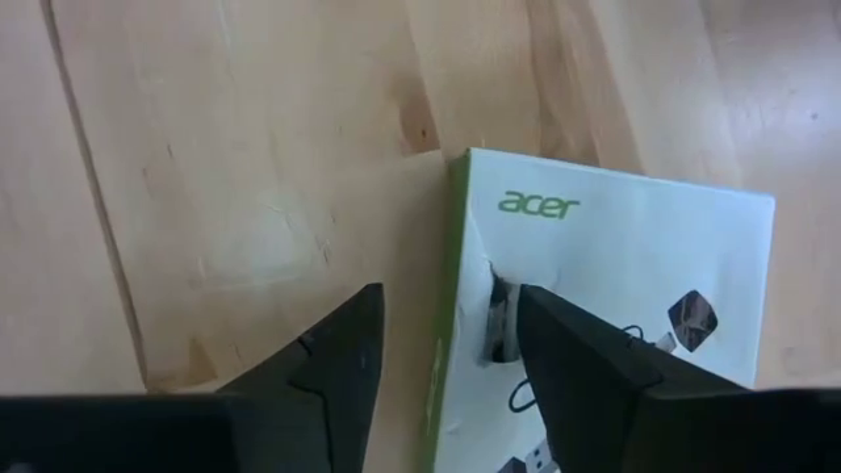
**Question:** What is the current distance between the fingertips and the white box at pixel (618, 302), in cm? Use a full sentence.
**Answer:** From the fingertips, the distance to the white box at pixel (618, 302) comes to 4.0cm.

